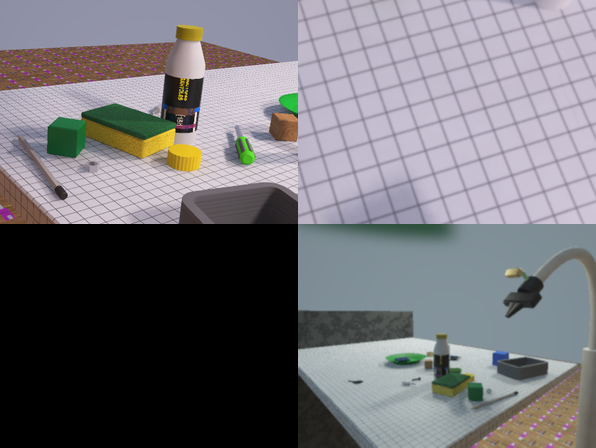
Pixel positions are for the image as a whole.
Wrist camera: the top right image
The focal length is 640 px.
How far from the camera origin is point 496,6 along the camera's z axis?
0.360 meters

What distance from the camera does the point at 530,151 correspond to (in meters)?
0.334

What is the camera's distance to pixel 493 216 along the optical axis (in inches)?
12.57

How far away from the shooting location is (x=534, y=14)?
362 mm

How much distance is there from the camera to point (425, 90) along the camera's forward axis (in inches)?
13.22

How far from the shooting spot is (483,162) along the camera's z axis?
0.328 m

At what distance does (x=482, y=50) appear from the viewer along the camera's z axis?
1.145ft
